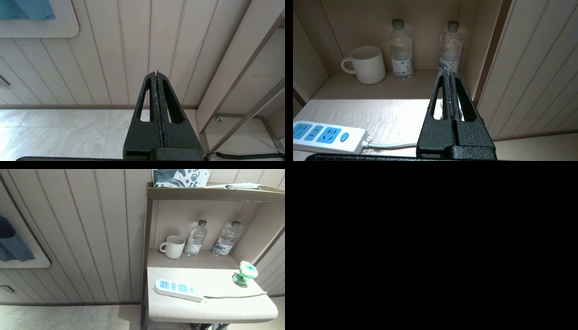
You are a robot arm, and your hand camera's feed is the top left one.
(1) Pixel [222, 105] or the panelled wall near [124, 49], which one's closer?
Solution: the panelled wall near [124, 49]
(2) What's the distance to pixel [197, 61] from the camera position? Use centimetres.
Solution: Pixel [197, 61] sits about 72 cm away.
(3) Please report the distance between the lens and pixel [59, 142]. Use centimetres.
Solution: I'd estimate 84 cm.
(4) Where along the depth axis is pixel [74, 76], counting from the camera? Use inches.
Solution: The depth is 31 in.
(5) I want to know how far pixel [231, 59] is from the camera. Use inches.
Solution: Pixel [231, 59] sits about 24 in away.
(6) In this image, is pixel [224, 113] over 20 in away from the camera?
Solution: Yes.
